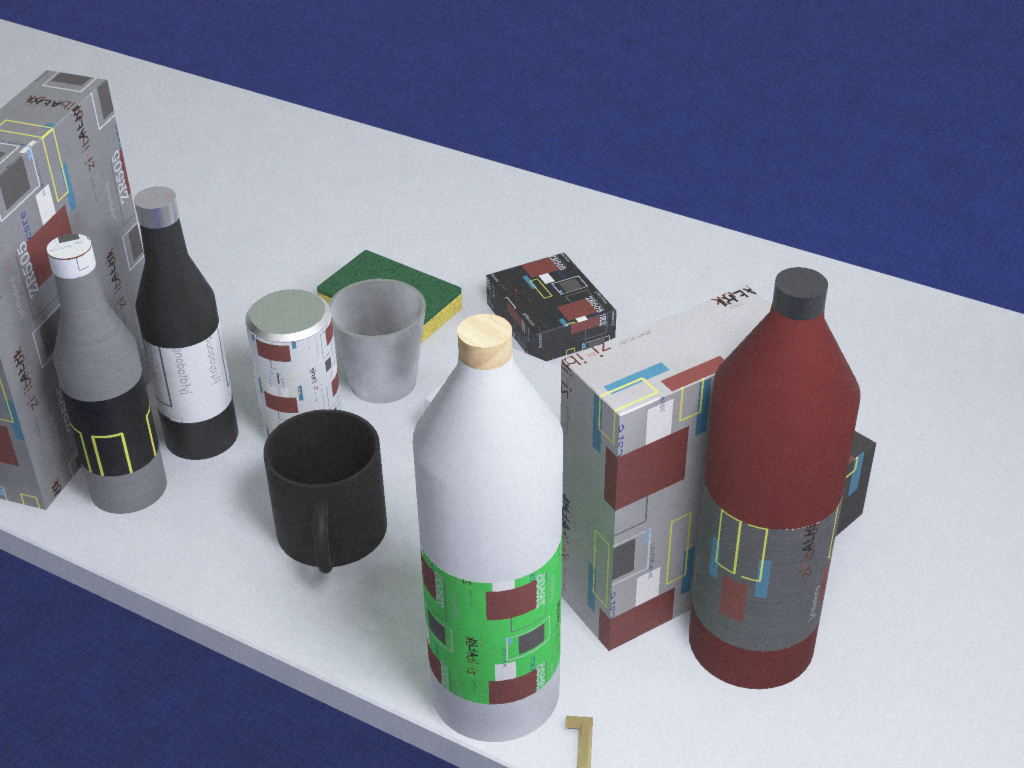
Prompt: From where the camera stands, is the box @ (551, 307) or the bottle @ (103, 386) closer?
Response: the bottle

Prompt: What's the distance to the spot at (83, 411) from the camera position (cm)?
Response: 108 centimetres

Prompt: How far is the spot at (387, 414) from where the picture was taken (cm)?
Response: 123 centimetres

Prompt: Say whether the spot at (680, 522) sits closer to the lens than the spot at (313, 213) does.
Response: yep

Prompt: Measure the straight-line distance from the bottle @ (103, 386) to the box @ (551, 307). Use cm.
Response: 40 centimetres

Prompt: From the viewpoint of this shot, is the spot at (304, 283) under 60 centimetres away?
Response: nope

Prompt: how far away is the spot at (304, 283) from the spot at (387, 414)
Use cm.
Response: 21 centimetres

Prompt: Is the spot at (830, 137) at less than 160 centimetres from the camera?
Response: nope

